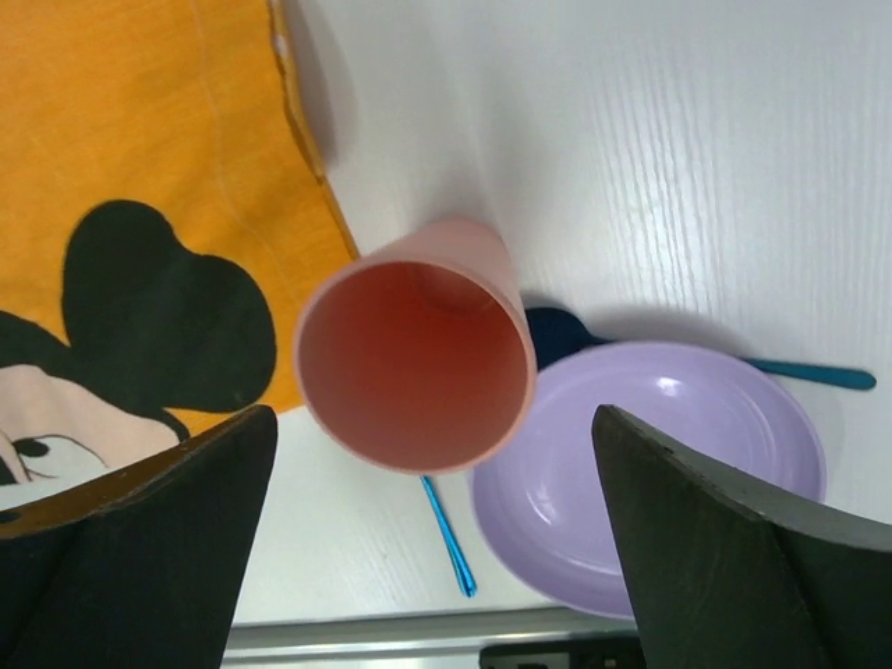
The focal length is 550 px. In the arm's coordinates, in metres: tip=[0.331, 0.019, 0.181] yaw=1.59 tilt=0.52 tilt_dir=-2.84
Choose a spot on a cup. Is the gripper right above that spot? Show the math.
Cup: pixel (416, 356)
Where the gripper would land: (482, 266)
Offset right in the image ≈ -0.027 m
Offset up in the image ≈ -0.031 m
Image right, in the arm's axes = (cos(yaw), sin(yaw)) = (cos(1.59), sin(1.59)) = (-0.019, 1.000)
Image up, in the arm's axes = (-sin(yaw), cos(yaw)) = (-1.000, -0.019)
Move = offset right × image right + offset up × image up = -0.027 × (-0.019, 1.000) + (-0.031) × (-1.000, -0.019) = (0.032, -0.026) m
New position = tip + move = (0.331, 0.019) + (0.032, -0.026) = (0.363, -0.007) m
Distance to move = √(0.032² + (-0.026)²) = 0.041 m
Lined up (within 0.02 m)? 0.041 ≥ 0.02, so no
